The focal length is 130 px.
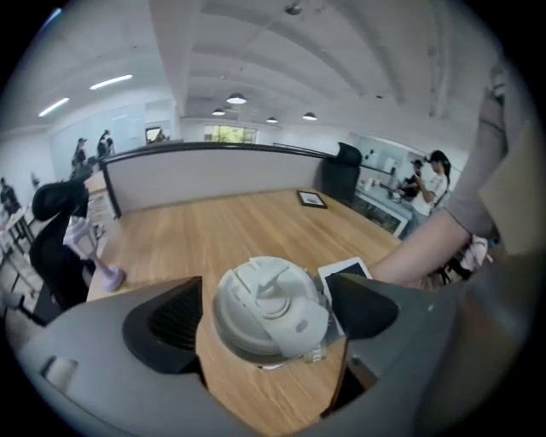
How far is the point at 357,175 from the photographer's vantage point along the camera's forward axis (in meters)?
1.055

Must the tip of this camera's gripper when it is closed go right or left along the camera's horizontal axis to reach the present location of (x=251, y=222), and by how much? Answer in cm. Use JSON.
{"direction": "left", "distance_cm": 8.0}

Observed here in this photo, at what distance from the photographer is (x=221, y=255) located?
0.342 meters

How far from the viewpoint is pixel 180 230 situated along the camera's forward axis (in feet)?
1.295

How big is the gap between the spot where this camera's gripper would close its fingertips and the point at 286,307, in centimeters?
3.6

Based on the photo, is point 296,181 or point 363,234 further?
point 296,181

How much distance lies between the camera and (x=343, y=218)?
617 millimetres

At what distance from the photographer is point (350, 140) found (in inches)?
183.02

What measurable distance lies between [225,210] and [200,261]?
278 millimetres

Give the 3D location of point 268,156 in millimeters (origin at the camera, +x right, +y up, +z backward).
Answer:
(-7, 340, -694)

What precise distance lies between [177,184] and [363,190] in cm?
164.4

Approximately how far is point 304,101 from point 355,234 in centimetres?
667.3

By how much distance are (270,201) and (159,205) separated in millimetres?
567

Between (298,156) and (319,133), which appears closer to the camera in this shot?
(298,156)

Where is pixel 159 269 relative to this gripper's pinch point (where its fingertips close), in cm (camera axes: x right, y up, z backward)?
(-29.7, -8.7, -15.0)

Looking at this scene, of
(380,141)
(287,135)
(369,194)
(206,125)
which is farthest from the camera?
(287,135)

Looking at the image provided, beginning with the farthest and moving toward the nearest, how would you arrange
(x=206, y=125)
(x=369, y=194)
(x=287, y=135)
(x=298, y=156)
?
(x=287, y=135)
(x=206, y=125)
(x=369, y=194)
(x=298, y=156)

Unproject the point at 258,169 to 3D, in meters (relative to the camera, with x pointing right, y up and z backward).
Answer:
(-0.065, 0.265, -0.703)

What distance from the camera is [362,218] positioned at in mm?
661

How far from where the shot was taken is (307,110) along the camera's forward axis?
509.3cm

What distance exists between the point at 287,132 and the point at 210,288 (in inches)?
298.87

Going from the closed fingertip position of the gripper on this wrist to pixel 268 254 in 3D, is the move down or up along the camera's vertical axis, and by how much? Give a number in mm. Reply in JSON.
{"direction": "down", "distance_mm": 62}

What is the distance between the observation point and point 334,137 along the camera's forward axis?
485.6 cm

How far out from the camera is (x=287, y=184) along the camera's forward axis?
2.849ft

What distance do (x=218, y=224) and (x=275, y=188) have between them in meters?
0.484

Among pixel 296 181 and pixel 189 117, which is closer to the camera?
pixel 296 181

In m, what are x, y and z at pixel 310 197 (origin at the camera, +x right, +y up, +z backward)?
(0.260, 0.115, -0.778)
